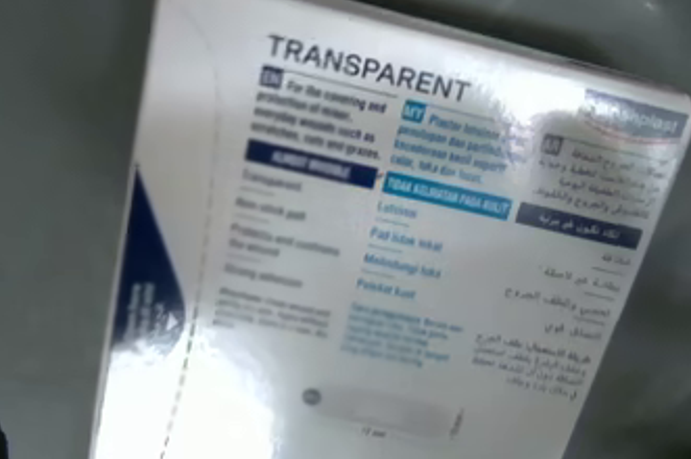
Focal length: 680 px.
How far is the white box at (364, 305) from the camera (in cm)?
11.4
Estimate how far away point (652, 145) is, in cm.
10.4
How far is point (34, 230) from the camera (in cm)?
12.8
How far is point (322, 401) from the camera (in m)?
0.119
